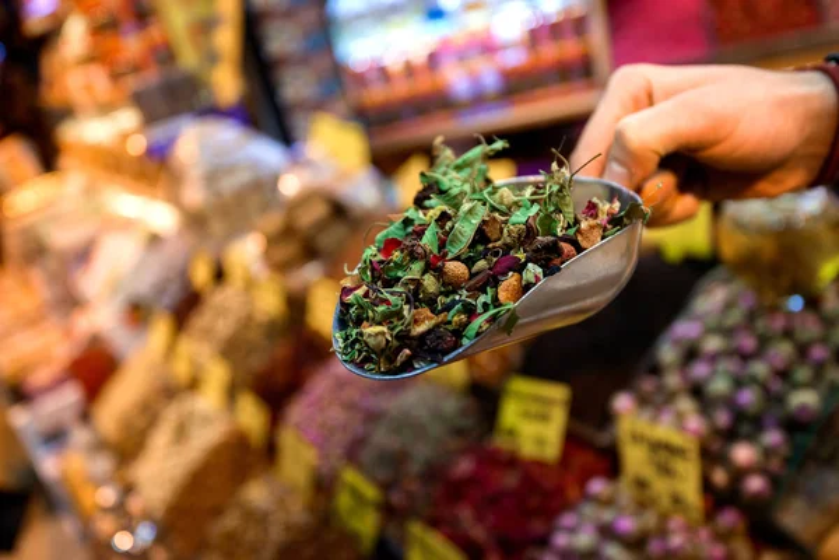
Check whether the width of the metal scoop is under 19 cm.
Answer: yes
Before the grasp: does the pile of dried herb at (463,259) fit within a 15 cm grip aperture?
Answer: yes
